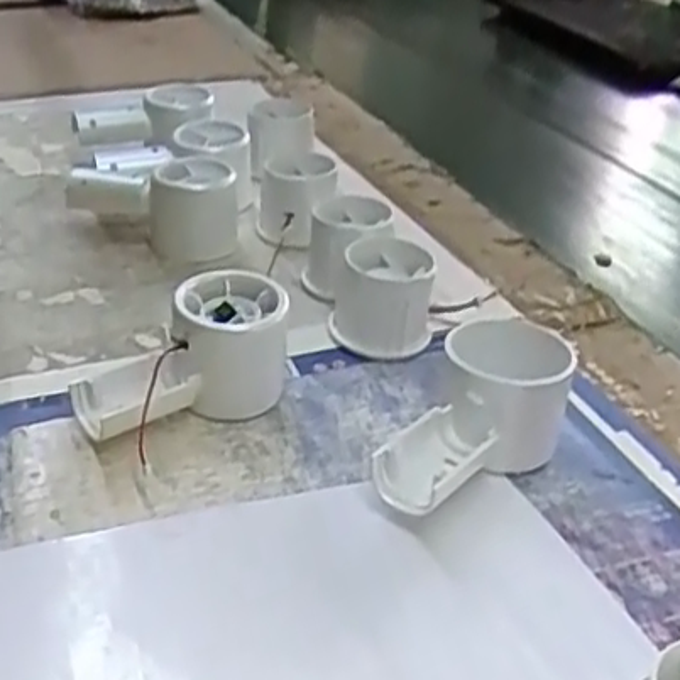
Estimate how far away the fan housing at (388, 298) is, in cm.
55.5
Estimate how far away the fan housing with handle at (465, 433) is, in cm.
45.1
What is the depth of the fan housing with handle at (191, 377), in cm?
48.7
